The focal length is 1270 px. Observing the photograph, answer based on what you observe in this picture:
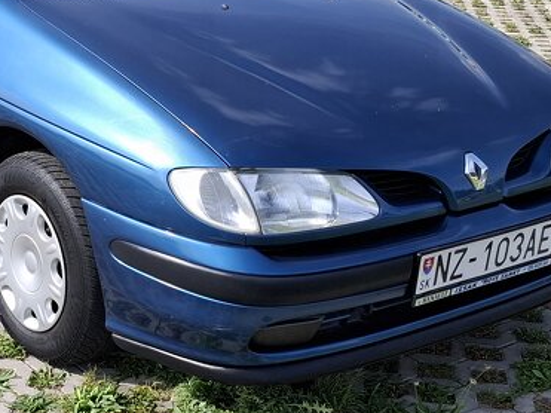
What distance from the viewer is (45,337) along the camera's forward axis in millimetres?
3803

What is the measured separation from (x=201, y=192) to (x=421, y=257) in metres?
0.63

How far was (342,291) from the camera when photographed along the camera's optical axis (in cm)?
334

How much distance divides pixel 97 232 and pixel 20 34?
2.31 ft

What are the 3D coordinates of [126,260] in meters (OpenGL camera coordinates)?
(-0.40, -0.15, -3.42)

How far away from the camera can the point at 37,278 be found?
3.81 metres

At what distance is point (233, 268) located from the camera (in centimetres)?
325

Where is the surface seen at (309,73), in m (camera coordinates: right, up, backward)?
(0.10, 0.39, -3.70)

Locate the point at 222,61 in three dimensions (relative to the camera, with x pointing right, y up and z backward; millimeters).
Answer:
(-156, 419, -3657)

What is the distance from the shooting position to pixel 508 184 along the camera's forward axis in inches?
144

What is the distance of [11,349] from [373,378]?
3.74 feet

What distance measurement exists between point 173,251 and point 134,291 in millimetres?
217

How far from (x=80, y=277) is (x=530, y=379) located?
146 cm

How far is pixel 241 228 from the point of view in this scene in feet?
10.7

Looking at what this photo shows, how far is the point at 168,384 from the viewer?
3855 millimetres

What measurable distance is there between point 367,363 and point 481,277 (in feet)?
1.41

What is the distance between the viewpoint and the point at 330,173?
3351 millimetres

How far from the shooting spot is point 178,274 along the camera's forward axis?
3306 mm
